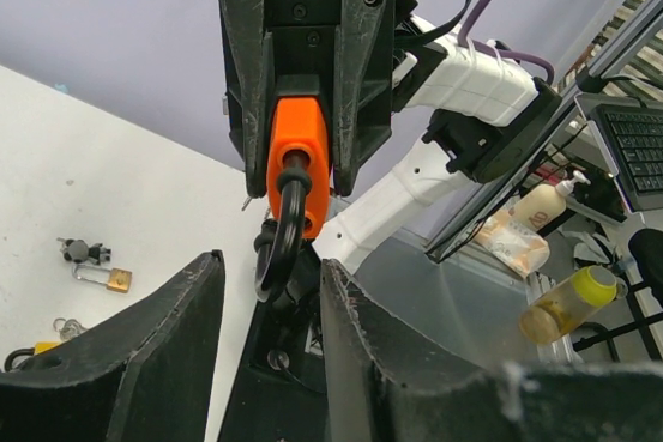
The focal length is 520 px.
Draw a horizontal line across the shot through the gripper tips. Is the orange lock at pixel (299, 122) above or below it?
above

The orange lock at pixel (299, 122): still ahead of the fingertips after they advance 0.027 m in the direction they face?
yes

